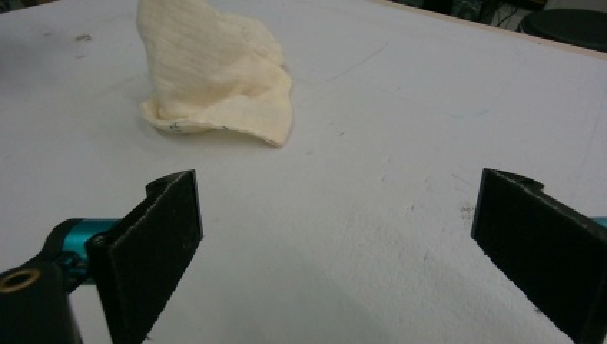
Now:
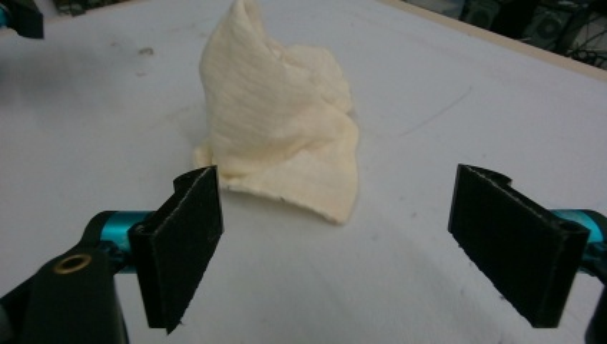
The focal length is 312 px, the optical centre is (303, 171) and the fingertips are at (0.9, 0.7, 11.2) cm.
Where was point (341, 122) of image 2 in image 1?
[275, 72]
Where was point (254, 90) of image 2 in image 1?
[188, 33]
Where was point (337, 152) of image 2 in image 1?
[273, 96]
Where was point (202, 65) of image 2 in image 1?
[139, 17]
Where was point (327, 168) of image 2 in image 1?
[264, 106]
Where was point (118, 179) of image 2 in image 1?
[67, 140]
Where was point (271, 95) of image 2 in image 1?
[204, 37]
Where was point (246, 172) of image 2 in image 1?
[191, 113]
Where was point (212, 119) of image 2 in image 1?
[154, 65]
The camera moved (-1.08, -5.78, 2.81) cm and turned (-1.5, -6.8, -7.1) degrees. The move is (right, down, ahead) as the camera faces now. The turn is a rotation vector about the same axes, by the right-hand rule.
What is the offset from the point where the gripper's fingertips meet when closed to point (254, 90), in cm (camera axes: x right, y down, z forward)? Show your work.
Match in image 1: (188, 33)
Lens distortion: small
Corrected for the turn = (188, 33) rotated by (1.5, 6.8, 7.1) degrees = (245, 17)
Shift in y = 17 - 90 = -73 px
Pixels from centre = 17 - 171 = -154 px
Depth = (focal length * move down - pixels from centre * move ahead) / shift = (312 * (-5.78) - (-154) * 2.81) / (-73) = (-1803.36 - (-432.74)) / (-73) = -1370.62 / (-73) = 18.8 cm
Right of the camera = (x - centre x) * depth / focal length = (254 - 303) * 18.8 / 312 = -3.0 cm
Down from the camera = (y - centre y) * depth / focal length = (90 - 171) * 18.8 / 312 = -4.9 cm
Offset = (right, down, depth) - fingertips = (-3.0, -4.9, 18.8) - (0.9, 0.7, 11.2) = (-3.9, -5.6, 7.6) cm
If I closed now, would that point be between the fingertips? no
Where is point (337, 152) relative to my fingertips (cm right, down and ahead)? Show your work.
Match in image 1: (273, 96)
Lens distortion: small
Corrected for the turn = (273, 96) rotated by (1.5, 6.8, 7.1) degrees = (320, 87)
Shift in y = 87 - 152 = -65 px
Pixels from centre = 87 - 171 = -84 px
Depth = (focal length * move down - pixels from centre * move ahead) / shift = (312 * (-5.78) - (-84) * 2.81) / (-65) = (-1803.36 - (-236.04)) / (-65) = -1567.32 / (-65) = 24.1 cm
Right of the camera = (x - centre x) * depth / focal length = (337 - 303) * 24.1 / 312 = 2.6 cm
Down from the camera = (y - centre y) * depth / focal length = (152 - 171) * 24.1 / 312 = -1.5 cm
Offset = (right, down, depth) - fingertips = (2.6, -1.5, 24.1) - (0.9, 0.7, 11.2) = (1.7, -2.2, 12.9) cm
If I closed now, would that point be between the fingertips? no
